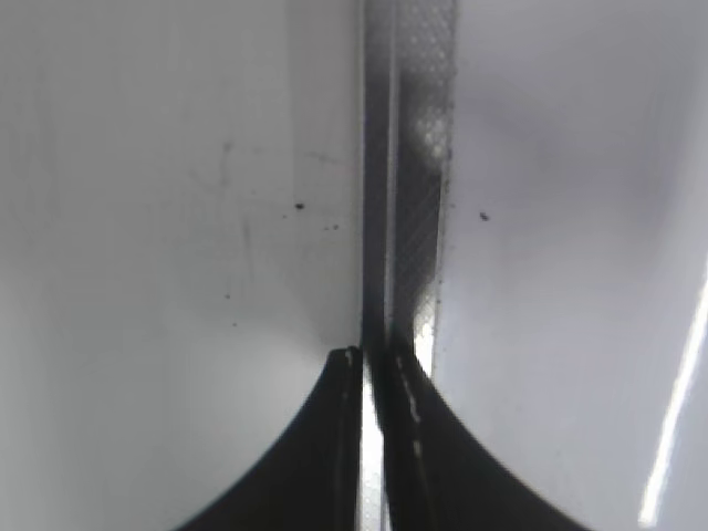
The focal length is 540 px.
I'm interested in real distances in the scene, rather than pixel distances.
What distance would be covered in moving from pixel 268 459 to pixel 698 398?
0.113m

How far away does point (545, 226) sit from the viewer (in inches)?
4.62

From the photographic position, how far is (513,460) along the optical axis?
0.461ft

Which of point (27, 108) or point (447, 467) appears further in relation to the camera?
point (27, 108)

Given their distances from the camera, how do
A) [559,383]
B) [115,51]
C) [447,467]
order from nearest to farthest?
[447,467] < [115,51] < [559,383]

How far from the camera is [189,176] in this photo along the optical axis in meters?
0.111

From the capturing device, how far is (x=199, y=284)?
0.120m

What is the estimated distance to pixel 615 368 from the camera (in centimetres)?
13.2

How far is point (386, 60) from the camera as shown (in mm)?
103

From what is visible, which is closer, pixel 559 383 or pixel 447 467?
pixel 447 467

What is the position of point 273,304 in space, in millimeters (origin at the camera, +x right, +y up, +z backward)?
(-18, -13, -122)

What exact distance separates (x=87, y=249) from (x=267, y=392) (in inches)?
2.03

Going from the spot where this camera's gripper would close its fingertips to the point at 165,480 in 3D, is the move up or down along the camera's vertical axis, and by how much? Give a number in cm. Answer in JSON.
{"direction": "down", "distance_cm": 2.4}

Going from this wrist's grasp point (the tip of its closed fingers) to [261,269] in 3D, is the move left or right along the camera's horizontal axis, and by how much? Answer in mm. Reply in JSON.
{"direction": "left", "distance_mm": 23}

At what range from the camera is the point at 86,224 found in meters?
0.114

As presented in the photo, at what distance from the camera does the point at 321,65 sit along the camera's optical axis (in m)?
0.104

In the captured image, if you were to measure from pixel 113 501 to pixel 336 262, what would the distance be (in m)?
0.090

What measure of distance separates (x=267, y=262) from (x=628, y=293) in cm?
8.2

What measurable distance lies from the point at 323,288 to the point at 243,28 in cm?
5.5

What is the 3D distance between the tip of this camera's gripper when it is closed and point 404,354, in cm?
1.4

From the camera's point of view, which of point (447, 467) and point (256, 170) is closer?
point (447, 467)

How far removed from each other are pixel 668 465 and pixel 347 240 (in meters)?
0.106

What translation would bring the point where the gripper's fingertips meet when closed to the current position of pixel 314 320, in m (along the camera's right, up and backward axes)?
(-0.012, 0.019, -0.004)

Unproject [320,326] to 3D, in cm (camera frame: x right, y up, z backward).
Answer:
(-0.8, -1.8, -12.5)

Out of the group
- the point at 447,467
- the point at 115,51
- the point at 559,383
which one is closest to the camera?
the point at 447,467

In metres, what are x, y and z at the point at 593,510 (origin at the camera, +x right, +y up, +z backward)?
(0.065, -0.071, -0.149)

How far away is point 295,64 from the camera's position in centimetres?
10.4
